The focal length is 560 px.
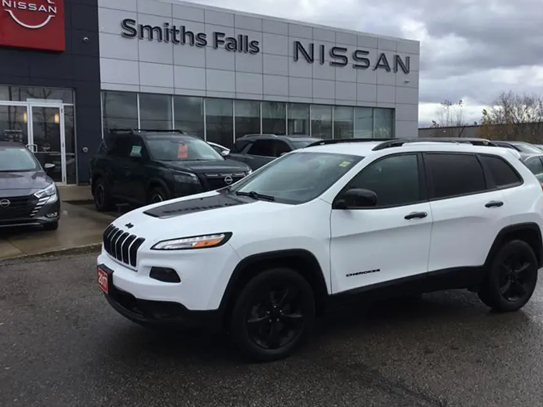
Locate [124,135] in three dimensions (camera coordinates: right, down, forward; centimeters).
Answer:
(-313, -144, 1207)

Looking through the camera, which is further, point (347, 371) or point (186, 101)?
point (186, 101)

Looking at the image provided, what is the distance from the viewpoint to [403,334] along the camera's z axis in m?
4.95

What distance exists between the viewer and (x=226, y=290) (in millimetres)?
4054

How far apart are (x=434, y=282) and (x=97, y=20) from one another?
656 inches

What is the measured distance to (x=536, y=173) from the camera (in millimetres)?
11443

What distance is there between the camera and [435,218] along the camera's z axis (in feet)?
16.4

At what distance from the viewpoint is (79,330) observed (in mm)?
5055

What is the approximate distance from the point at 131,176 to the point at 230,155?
3.72 meters

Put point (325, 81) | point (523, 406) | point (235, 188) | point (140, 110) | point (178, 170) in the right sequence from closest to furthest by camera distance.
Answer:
point (523, 406) < point (235, 188) < point (178, 170) < point (140, 110) < point (325, 81)

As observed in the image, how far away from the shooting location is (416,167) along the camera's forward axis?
16.8ft

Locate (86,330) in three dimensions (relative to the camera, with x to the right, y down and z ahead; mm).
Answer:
(-1642, 1130, 5054)

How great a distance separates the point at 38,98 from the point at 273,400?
649 inches

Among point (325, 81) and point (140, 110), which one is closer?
point (140, 110)

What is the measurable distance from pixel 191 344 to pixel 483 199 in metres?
3.02

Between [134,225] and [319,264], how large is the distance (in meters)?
1.50

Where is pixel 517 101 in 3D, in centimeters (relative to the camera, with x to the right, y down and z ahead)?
(2346, -970, 5295)

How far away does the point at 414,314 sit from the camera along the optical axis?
553 centimetres

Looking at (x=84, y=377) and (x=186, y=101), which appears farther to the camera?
(x=186, y=101)

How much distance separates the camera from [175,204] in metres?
4.98

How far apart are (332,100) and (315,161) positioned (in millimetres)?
19779

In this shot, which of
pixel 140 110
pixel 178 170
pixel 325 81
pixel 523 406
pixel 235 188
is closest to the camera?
pixel 523 406

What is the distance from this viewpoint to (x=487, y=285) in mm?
5433
